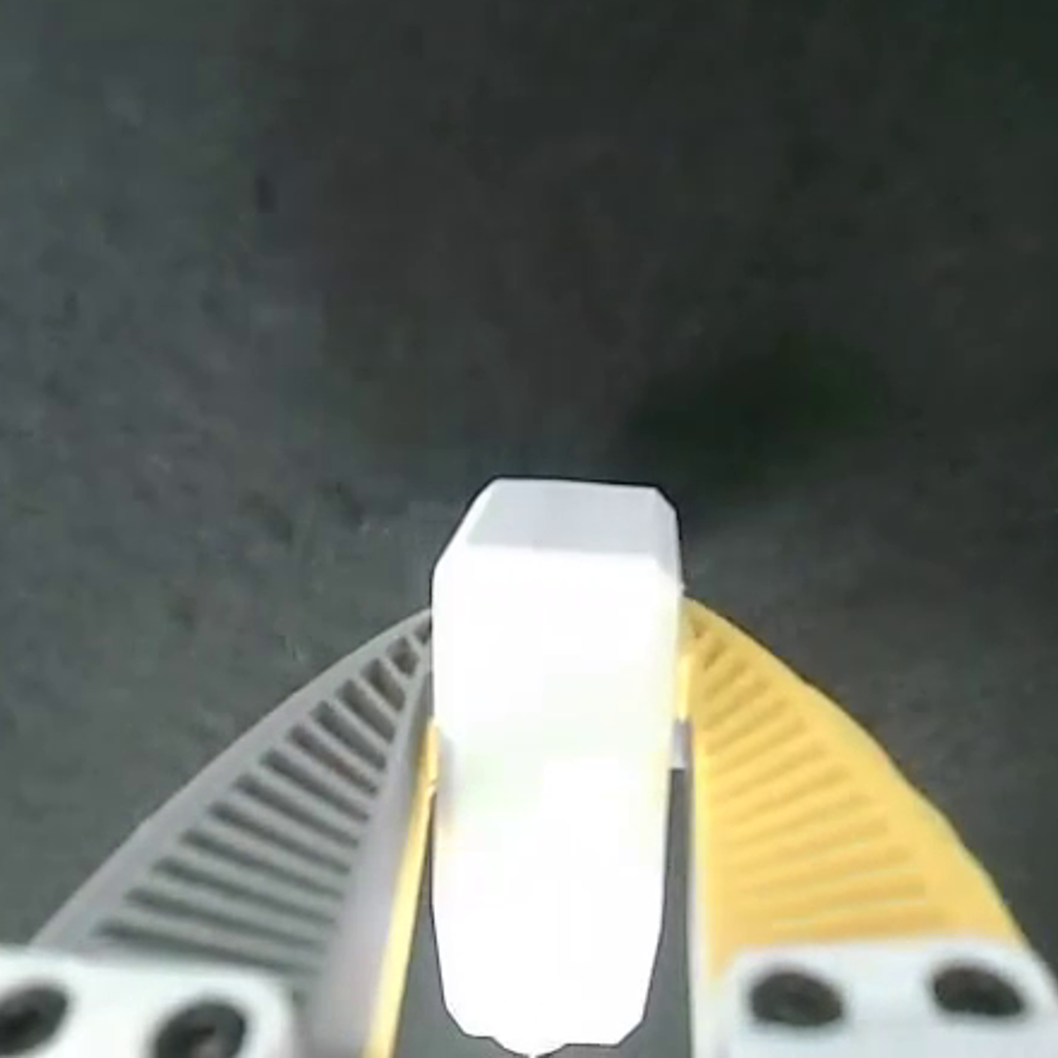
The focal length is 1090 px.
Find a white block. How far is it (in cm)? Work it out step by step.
Pixel: (552, 725)
Endpoints: (440, 768), (670, 768)
Apparent size = 670 - 440 = 230 px
Physical size ≈ 2.3 cm
Distance = focal length * physical size / apparent size = 1090 * 2.3 / 230 = 10.9 cm
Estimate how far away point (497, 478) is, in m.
0.137
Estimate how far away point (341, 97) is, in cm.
12.3
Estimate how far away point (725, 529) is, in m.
0.136
